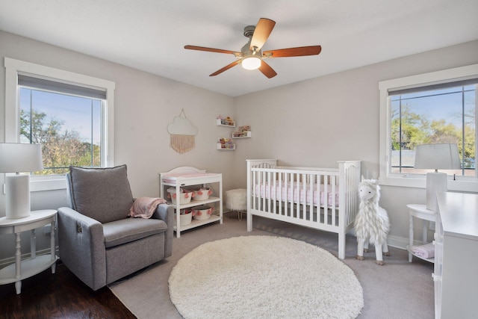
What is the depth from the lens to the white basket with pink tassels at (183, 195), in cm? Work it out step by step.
Opposite edges: (167, 191), (192, 195)
Real span parallel to the image plane ≈ 36.4 cm
Span in the image = √((192 − 167)² + (195 − 191)²) = 25 px
Focal length ≈ 220 px
Distance = focal length × real span ÷ span in the image = 220 × 36.4 ÷ 25 = 320.3 cm
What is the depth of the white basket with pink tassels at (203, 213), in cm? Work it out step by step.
Opposite edges: (192, 213), (212, 212)
Real span parallel to the image plane ≈ 30.5 cm
Span in the image = √((212 − 192)² + (213 − 212)²) = 20 px
Distance = focal length × real span ÷ span in the image = 220 × 30.5 ÷ 20 = 335.5 cm
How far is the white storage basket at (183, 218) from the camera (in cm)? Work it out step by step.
Opposite edges: (174, 217), (192, 217)
Real span parallel to the image plane ≈ 25.8 cm
Span in the image = 192 − 174 = 18 px
Distance = focal length × real span ÷ span in the image = 220 × 25.8 ÷ 18 = 315.3 cm
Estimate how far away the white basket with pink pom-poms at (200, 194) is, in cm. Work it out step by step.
Opposite edges: (191, 195), (212, 192)
Real span parallel to the image plane ≈ 31.7 cm
Span in the image = √((212 − 191)² + (195 − 192)²) = 21 px
Distance = focal length × real span ÷ span in the image = 220 × 31.7 ÷ 21 = 332.1 cm
